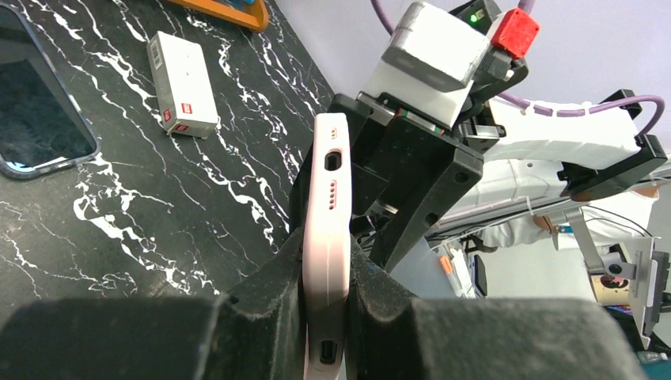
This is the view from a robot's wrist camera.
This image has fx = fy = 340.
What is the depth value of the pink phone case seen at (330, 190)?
10.3 cm
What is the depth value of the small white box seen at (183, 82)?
39.1 cm
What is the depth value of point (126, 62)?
38.0 cm
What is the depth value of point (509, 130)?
32.8 cm
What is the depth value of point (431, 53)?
15.9 cm
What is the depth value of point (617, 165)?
38.5 cm
